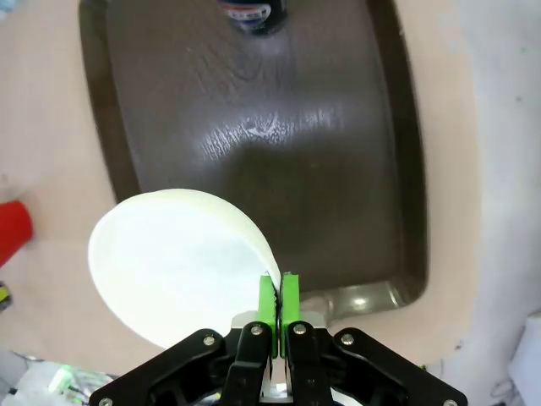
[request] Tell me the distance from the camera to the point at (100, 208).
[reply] 31.2 centimetres
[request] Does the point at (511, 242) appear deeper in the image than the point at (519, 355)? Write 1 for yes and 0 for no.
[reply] 0
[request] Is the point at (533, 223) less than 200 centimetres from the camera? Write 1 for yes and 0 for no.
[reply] 1
